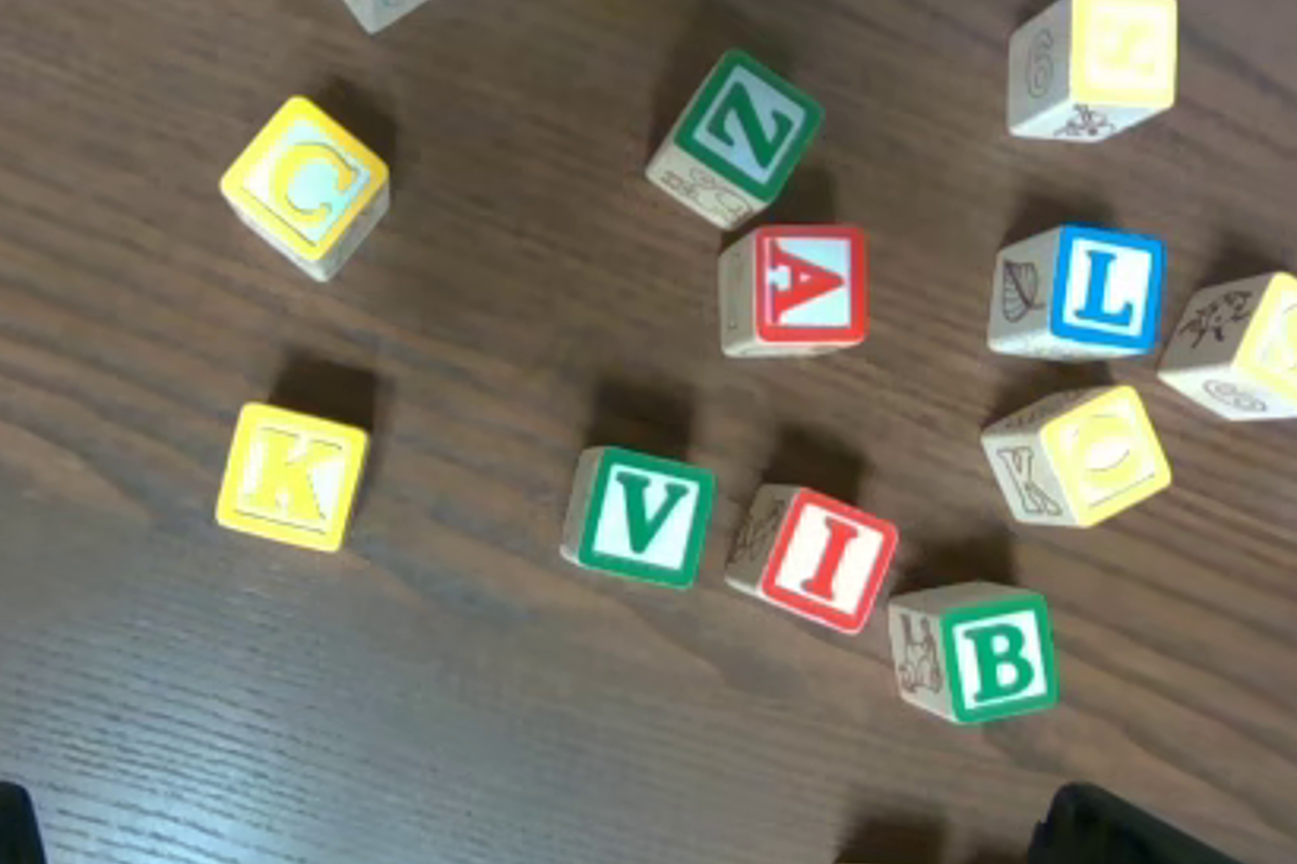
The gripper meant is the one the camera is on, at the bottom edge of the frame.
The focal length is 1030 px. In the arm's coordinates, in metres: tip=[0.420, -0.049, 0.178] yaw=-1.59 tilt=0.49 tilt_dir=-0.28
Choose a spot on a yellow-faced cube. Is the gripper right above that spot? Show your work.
Yellow-faced cube: pixel (308, 178)
Spot straight below the gripper: (429, 620)
Error right in the picture ≈ -0.032 m
Error up in the picture ≈ 0.108 m
Picture right, in the arm's axes = (cos(yaw), sin(yaw)) = (cos(-1.59), sin(-1.59)) = (-0.019, -1.000)
Picture up, in the arm's axes = (-sin(yaw), cos(yaw)) = (1.000, -0.019)
Move = error right × picture right + error up × picture up = -0.032 × (-0.019, -1.000) + 0.108 × (1.000, -0.019) = (0.109, 0.030) m
Target = tip + move = (0.420, -0.049) + (0.109, 0.030) = (0.529, -0.019) m
Length of the move = √(0.109² + 0.030²) = 0.113 m
Lined up (within 0.02 m)? 0.113 ≥ 0.02, so no
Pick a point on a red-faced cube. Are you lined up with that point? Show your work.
Red-faced cube: pixel (792, 270)
Spot straight below the gripper: (429, 620)
Error right in the picture ≈ 0.087 m
Error up in the picture ≈ 0.091 m
Picture right, in the arm's axes = (cos(yaw), sin(yaw)) = (cos(-1.59), sin(-1.59)) = (-0.019, -1.000)
Picture up, in the arm's axes = (-sin(yaw), cos(yaw)) = (1.000, -0.019)
Move = error right × picture right + error up × picture up = 0.087 × (-0.019, -1.000) + 0.091 × (1.000, -0.019) = (0.089, -0.089) m
Target = tip + move = (0.420, -0.049) + (0.089, -0.089) = (0.509, -0.138) m
Length of the move = √(0.089² + (-0.089)²) = 0.126 m
Lined up (within 0.02 m)? 0.126 ≥ 0.02, so no
